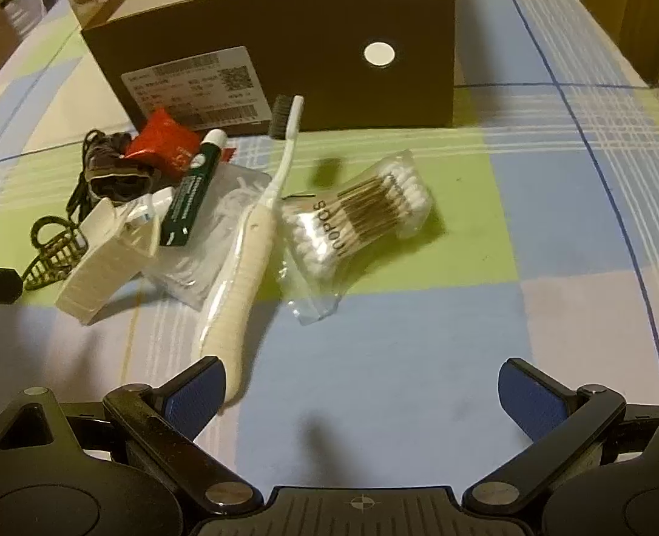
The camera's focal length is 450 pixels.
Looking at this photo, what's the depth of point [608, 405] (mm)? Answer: 78 millimetres.
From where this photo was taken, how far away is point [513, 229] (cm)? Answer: 24.9 centimetres.
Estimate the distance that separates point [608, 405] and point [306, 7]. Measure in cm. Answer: 24.3 centimetres.
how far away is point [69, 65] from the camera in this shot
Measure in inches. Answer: 18.4 inches.
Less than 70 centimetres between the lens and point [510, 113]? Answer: Yes.
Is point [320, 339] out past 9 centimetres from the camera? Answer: Yes.
